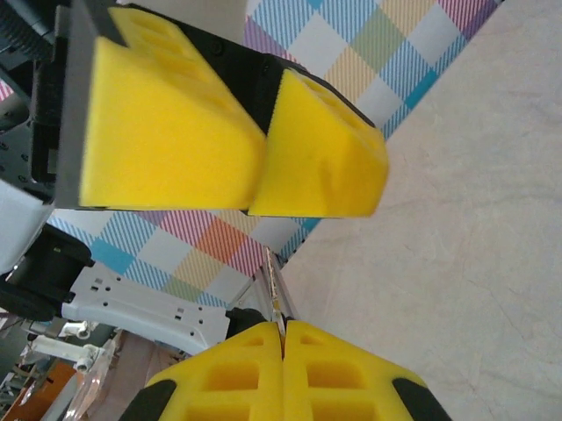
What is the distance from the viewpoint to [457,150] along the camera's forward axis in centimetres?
51.5

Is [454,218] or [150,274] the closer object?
[454,218]

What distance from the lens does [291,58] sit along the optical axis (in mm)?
655

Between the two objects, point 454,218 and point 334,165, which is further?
point 454,218

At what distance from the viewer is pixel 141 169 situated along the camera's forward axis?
6.7 centimetres

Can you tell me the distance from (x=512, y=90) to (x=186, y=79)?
22.53 inches

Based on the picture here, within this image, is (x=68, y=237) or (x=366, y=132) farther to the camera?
(x=68, y=237)

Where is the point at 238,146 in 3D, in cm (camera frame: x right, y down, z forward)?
(-0.7, -1.2, 6.4)

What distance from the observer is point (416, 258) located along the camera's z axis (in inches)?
18.37

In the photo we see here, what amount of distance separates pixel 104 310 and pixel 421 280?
38.9 cm

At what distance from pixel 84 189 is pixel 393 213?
530 millimetres

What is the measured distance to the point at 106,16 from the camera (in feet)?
0.251

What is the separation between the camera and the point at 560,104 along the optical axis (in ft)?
1.374

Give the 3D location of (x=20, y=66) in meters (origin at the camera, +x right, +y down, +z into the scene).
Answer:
(-0.135, -0.077, 0.180)

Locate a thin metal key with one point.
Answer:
[274,288]

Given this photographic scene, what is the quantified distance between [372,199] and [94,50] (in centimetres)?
7.4

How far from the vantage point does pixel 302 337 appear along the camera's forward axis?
8.2 cm

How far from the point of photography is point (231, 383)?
0.242ft
